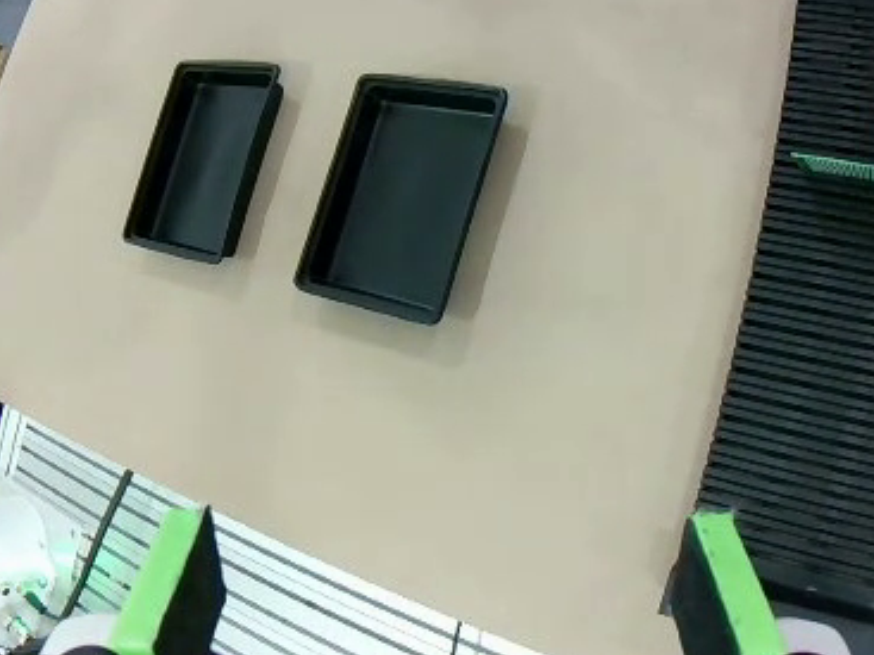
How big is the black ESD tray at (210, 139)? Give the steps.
True size ≈ 19.2 cm
Opposite edges: (175, 253), (233, 62)
Size in the image = √((233 − 175)² + (253 − 62)²) = 200 px
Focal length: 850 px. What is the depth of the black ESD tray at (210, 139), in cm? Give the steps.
Distance = focal length × true size / size in the image = 850 × 19.2 / 200 = 81.6 cm
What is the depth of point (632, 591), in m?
0.549
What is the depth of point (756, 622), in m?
0.102
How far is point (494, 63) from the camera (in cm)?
68.1
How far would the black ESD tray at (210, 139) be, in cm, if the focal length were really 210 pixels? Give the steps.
Distance = focal length × true size / size in the image = 210 × 19.2 / 200 = 20.2 cm
